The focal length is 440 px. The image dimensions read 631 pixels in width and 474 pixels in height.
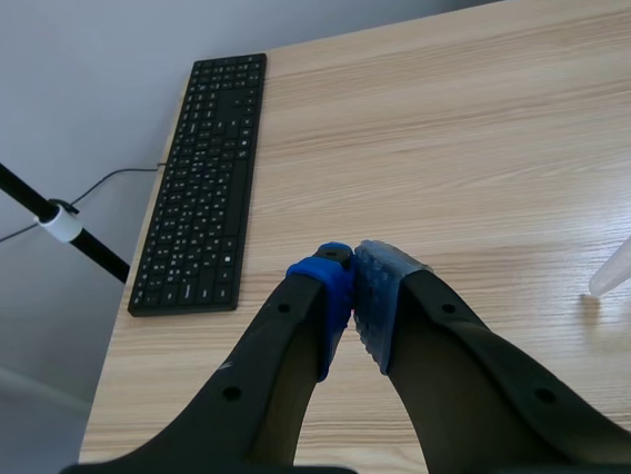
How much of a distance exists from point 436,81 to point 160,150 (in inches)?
17.21

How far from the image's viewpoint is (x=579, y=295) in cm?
35.7

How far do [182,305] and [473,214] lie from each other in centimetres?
29.8

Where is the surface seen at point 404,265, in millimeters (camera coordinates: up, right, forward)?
(-5, 16, 77)

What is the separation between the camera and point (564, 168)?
1.402ft

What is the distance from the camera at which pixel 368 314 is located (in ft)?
0.280

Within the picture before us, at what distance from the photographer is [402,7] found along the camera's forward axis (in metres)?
0.943

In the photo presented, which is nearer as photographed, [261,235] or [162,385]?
[162,385]

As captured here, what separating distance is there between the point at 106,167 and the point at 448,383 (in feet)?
2.287

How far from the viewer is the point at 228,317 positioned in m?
0.426

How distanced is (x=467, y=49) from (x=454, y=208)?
0.831 feet

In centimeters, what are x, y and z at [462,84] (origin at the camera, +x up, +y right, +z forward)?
(18.5, 17.8, 52.5)

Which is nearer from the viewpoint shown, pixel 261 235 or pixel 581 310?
pixel 581 310

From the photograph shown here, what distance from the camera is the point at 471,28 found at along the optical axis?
579 millimetres

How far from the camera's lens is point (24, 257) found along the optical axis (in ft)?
2.062

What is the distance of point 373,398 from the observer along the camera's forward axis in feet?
1.154

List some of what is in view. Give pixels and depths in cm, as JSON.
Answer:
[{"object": "black keyboard", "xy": [204, 179], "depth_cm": 51.9}]

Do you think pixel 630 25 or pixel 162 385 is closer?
pixel 162 385
